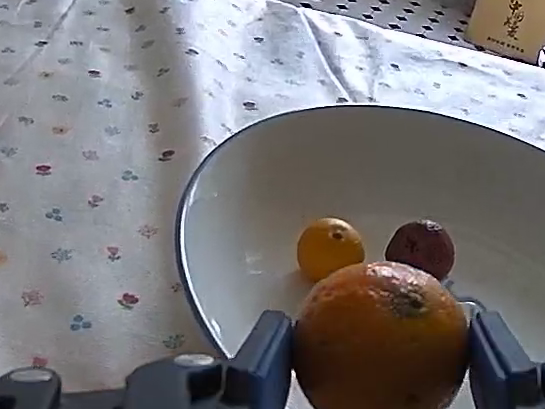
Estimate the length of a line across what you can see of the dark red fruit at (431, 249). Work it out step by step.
Actual size ≈ 2.5 cm
Opposite edges: (394, 235), (454, 258)
Size in pixels = √((454 - 394)² + (258 - 235)²) = 64 px
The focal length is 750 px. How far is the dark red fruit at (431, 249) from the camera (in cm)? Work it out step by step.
Distance from the camera = focal length · actual size / size in pixels = 750 · 2.5 / 64 = 29.3 cm
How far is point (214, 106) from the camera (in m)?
0.36
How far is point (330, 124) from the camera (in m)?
0.32
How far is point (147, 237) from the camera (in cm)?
27.7
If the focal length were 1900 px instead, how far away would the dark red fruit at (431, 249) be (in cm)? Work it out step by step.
Distance from the camera = focal length · actual size / size in pixels = 1900 · 2.5 / 64 = 74.2 cm
